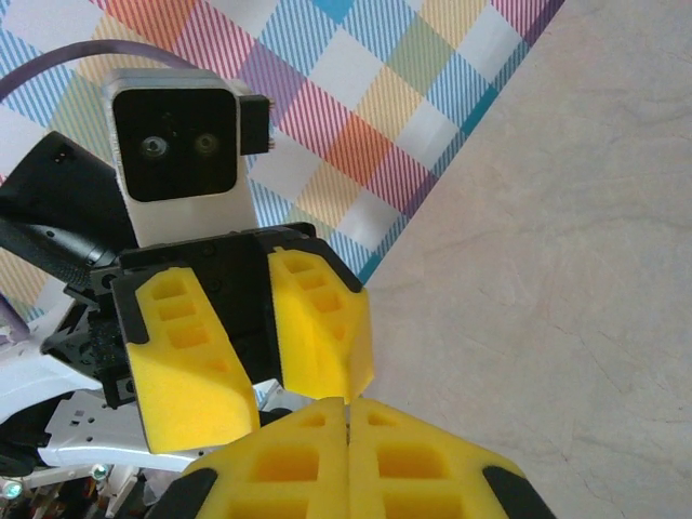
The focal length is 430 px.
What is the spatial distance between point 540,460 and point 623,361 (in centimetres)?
10.4

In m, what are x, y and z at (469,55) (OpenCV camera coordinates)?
(0.210, -0.335, 0.689)

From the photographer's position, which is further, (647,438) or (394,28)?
(394,28)

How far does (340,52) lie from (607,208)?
43.5 cm

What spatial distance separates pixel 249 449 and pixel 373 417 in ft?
0.080

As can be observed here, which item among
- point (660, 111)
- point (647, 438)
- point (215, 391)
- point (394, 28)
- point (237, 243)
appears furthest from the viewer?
point (394, 28)

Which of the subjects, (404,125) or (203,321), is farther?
(404,125)

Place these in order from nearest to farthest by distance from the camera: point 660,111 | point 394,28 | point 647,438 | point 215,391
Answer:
point 215,391
point 647,438
point 660,111
point 394,28

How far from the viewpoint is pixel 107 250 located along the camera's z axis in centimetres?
21.5

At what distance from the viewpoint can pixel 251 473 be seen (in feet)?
0.209

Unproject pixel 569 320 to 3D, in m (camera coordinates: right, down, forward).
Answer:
(0.207, 0.054, 0.383)

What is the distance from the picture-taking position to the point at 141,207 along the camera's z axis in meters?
0.165

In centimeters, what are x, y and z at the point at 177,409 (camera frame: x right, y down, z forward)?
(-4.3, 3.9, 11.2)

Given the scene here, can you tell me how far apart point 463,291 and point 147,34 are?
1.750 ft

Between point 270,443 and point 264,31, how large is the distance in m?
0.645

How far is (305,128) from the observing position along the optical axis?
663 millimetres

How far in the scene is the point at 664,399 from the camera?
0.970 feet

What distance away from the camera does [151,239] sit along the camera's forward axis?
0.173m

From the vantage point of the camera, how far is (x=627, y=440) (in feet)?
0.990

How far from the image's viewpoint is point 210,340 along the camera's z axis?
0.396 feet

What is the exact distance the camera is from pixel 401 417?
79 mm

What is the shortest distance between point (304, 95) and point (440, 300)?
367 mm

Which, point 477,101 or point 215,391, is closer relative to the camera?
point 215,391
